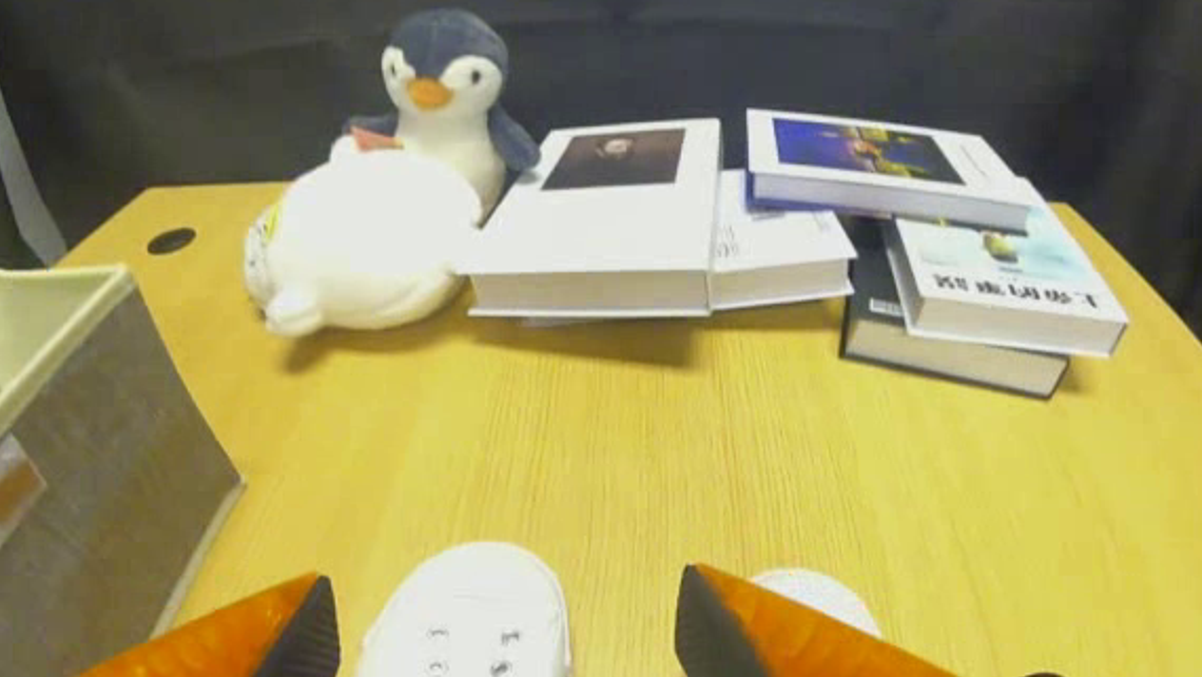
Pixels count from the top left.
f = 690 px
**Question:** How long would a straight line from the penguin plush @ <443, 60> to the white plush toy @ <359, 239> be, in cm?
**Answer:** 18.2 centimetres.

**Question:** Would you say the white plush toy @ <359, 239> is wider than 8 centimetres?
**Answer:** Yes.

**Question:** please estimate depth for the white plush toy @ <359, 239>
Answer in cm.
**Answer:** 46.1 centimetres.

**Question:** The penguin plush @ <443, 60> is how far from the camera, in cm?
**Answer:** 50.6 centimetres.

